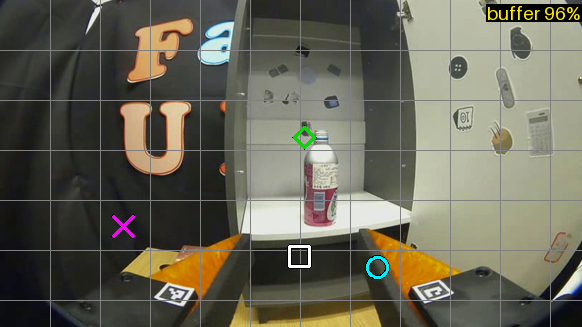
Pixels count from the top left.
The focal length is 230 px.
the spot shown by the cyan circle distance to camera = 4.1 inches
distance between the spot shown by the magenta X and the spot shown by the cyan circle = 41.2 inches
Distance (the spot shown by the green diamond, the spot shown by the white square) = 15.6 inches
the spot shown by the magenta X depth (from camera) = 30.1 inches
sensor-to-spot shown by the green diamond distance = 25.1 inches
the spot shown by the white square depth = 24.7 inches
